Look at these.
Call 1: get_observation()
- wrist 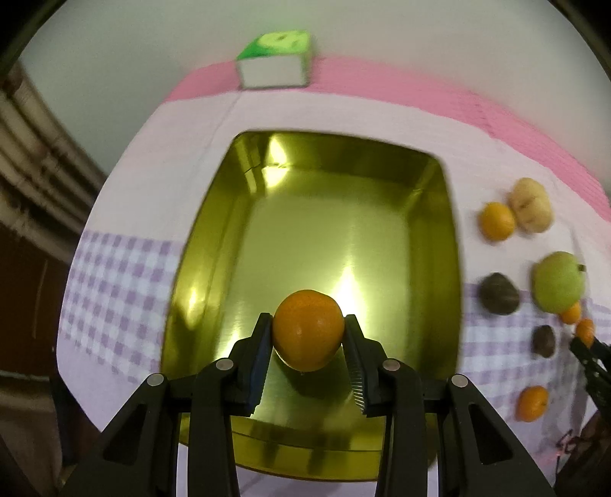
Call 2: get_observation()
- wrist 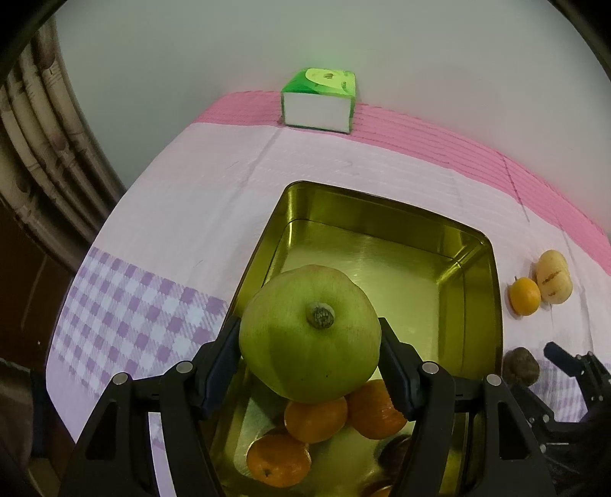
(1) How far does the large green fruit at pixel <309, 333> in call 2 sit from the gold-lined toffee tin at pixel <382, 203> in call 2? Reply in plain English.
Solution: Measured in 3D, the distance from the gold-lined toffee tin at pixel <382, 203> in call 2 to the large green fruit at pixel <309, 333> in call 2 is 12.6 centimetres.
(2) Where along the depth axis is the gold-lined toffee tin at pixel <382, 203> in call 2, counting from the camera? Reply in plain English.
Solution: The depth of the gold-lined toffee tin at pixel <382, 203> in call 2 is 16.7 centimetres.
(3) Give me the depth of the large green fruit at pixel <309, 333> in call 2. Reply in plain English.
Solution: From the lens, the large green fruit at pixel <309, 333> in call 2 is about 7.6 centimetres away.
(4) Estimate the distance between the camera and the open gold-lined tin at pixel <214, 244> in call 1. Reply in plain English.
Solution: The open gold-lined tin at pixel <214, 244> in call 1 appears at a camera distance of 16.8 centimetres.
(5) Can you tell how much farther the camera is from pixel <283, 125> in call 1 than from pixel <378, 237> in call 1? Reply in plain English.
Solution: The depth gap between pixel <378, 237> in call 1 and the farther pixel <283, 125> in call 1 is 5.2 centimetres.
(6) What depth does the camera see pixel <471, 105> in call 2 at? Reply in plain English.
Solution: The depth at pixel <471, 105> in call 2 is 27.1 centimetres.
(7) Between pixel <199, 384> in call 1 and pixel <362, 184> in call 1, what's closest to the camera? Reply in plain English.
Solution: Checking pixel <199, 384> in call 1 against pixel <362, 184> in call 1, the one with less depth is pixel <199, 384> in call 1.
